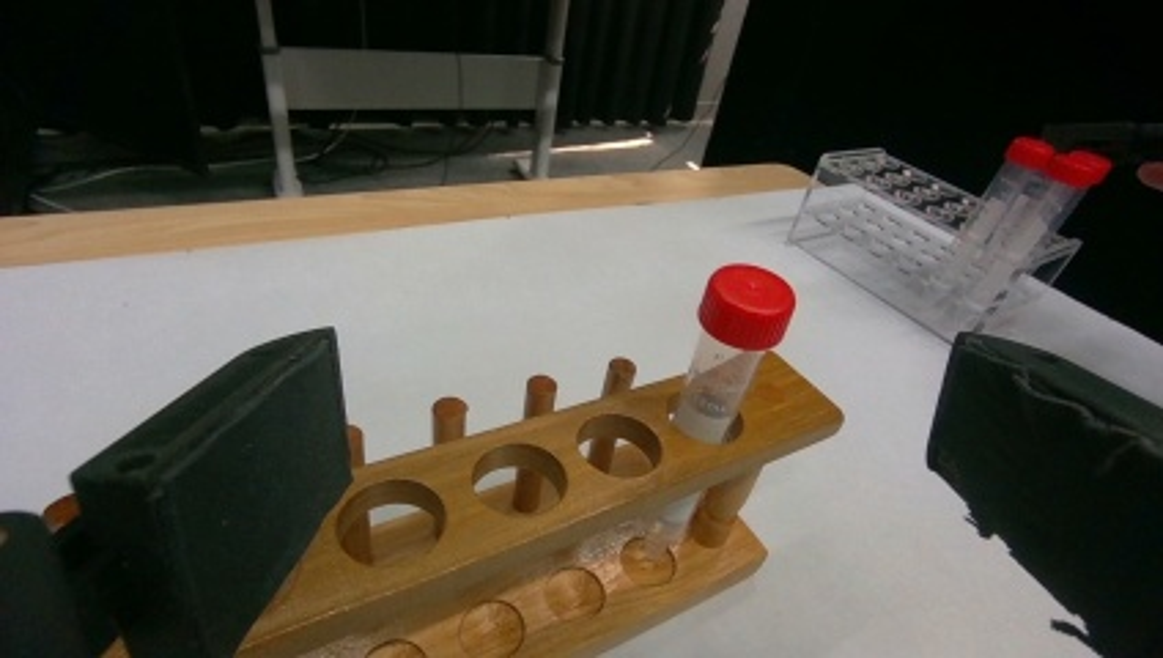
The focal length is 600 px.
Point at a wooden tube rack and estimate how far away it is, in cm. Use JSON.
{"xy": [470, 577], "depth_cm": 12.7}
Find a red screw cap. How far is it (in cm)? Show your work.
Location: (750, 297)
Opposite edges: (707, 294), (788, 321)
Size in pixels = √((788 − 707)² + (321 − 294)²) = 85 px
True size ≈ 2.0 cm
Distance = focal length × true size ÷ size in pixels = 600 × 2.0 ÷ 85 = 14.1 cm
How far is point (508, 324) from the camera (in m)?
0.333
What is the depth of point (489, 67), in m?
1.685
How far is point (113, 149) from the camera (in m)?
1.677
